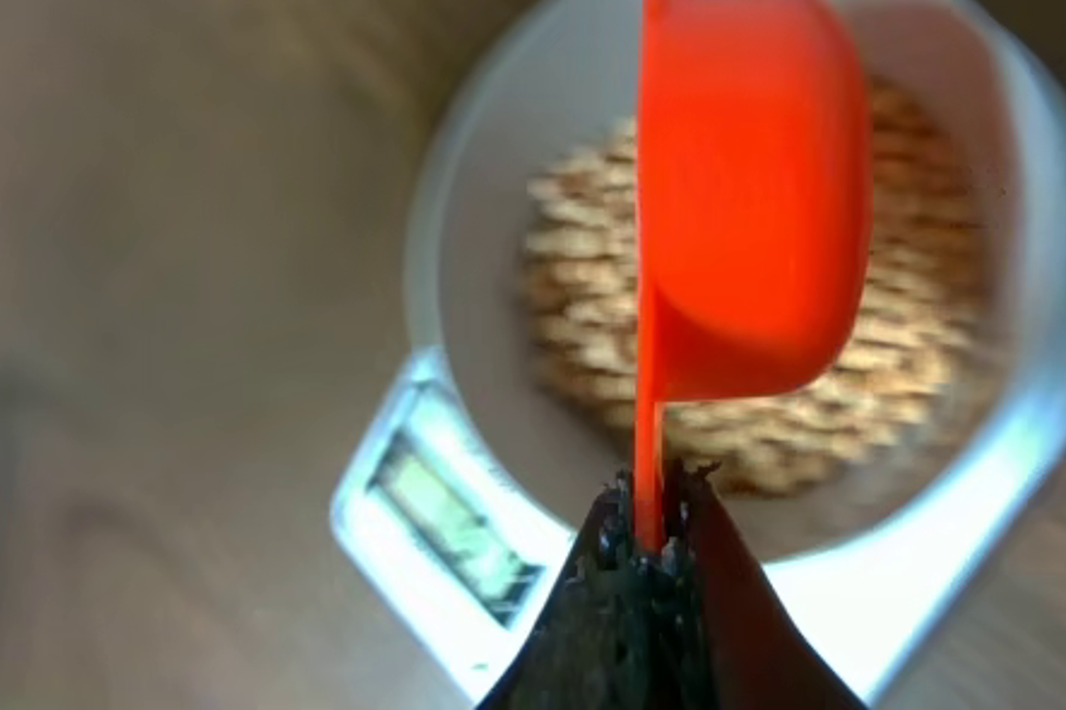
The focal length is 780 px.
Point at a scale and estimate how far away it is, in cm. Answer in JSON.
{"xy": [453, 540], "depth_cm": 22.8}
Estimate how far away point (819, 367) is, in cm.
10.3
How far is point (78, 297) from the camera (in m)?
0.354
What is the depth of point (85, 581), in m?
0.318
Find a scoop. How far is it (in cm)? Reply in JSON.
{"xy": [751, 85], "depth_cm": 9.4}
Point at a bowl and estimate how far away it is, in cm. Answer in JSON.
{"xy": [549, 92], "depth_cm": 17.8}
